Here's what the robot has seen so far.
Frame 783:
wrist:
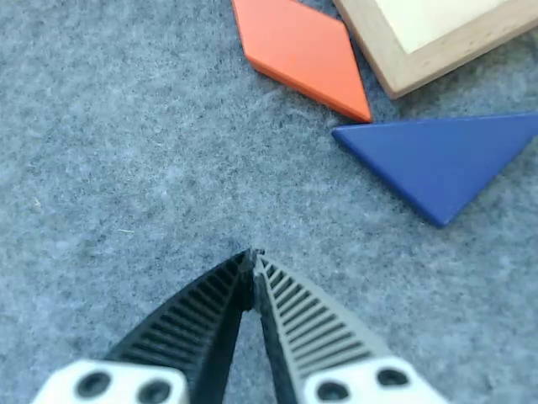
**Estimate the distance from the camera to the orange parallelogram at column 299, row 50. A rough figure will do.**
Roughly 13 cm.

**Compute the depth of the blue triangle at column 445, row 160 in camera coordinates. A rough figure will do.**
12 cm from the camera.

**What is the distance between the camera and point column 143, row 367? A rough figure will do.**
Close to 7 cm.

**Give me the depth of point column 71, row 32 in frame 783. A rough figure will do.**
I'd say 16 cm.

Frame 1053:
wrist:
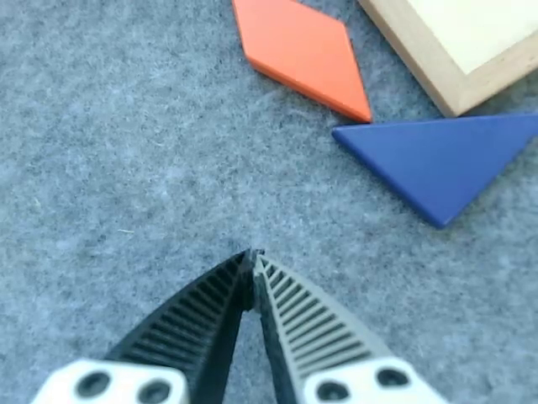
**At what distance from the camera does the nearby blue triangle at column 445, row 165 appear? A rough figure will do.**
12 cm or so.

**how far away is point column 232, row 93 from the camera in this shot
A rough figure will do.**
Approximately 14 cm.

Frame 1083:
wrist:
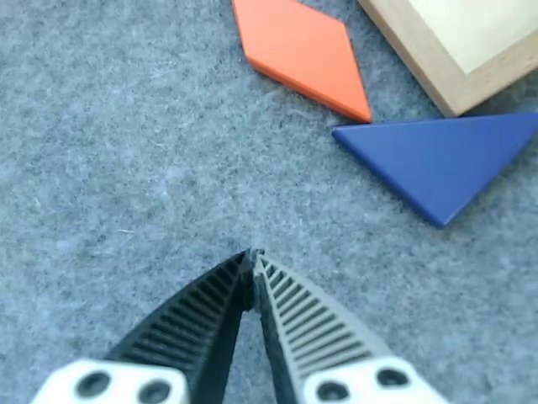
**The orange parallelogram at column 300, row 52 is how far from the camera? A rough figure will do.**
13 cm.

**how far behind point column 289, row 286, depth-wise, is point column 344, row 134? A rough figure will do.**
2 cm.

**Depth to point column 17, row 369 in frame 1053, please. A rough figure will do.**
Approximately 15 cm.

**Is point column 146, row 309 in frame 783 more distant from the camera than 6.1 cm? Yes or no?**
Yes

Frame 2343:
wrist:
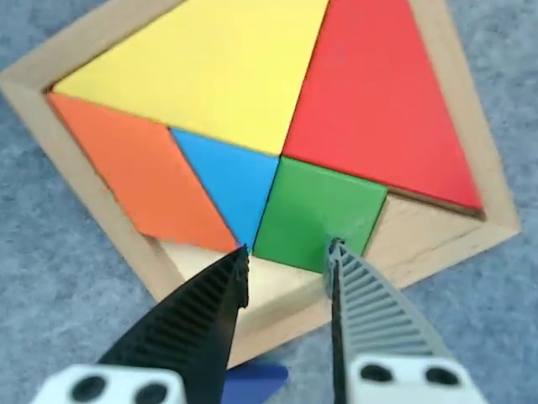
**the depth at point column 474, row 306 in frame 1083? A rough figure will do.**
Depth: 12 cm.

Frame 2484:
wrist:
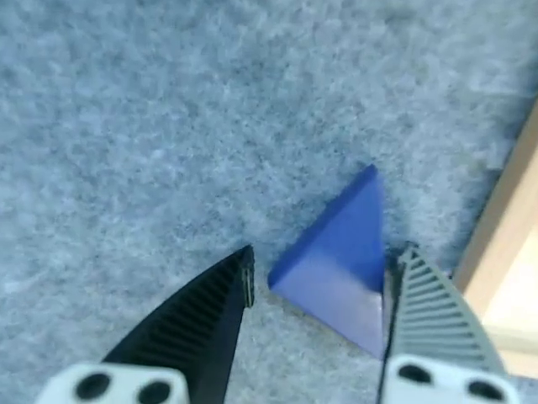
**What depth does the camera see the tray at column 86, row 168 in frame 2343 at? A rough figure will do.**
The camera is 12 cm from the tray at column 86, row 168 in frame 2343.

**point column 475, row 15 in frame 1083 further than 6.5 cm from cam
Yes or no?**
Yes

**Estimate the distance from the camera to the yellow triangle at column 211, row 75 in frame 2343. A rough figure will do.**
About 11 cm.

